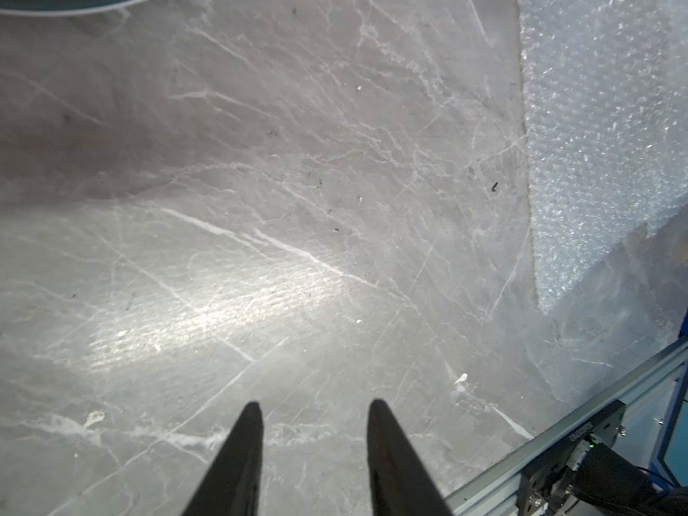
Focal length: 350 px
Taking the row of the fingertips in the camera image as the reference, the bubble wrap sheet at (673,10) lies above it.
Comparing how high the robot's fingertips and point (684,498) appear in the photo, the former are higher.
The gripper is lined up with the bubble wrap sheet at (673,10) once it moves 28cm to the right and 10cm up.
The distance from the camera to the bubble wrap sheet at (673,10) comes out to 27cm.
